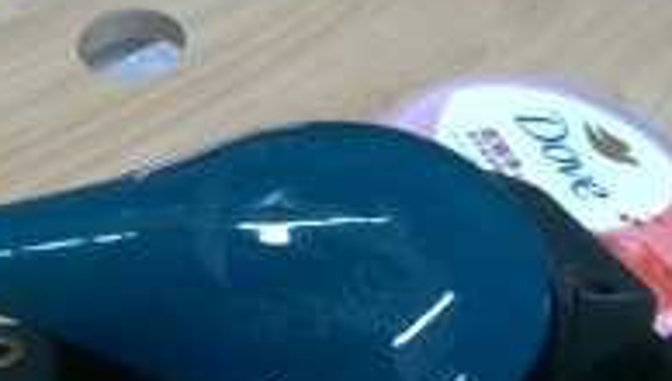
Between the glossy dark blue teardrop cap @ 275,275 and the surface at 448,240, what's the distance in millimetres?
17 mm
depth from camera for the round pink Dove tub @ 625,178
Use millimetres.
213 mm
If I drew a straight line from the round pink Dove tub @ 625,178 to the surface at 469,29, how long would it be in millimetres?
172 mm
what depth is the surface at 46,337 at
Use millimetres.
72 mm
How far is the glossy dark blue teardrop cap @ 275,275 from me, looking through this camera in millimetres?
69 mm
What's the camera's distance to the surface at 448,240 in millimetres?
73 mm
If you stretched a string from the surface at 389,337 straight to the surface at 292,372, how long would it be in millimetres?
9 mm
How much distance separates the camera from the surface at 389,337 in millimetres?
68 mm
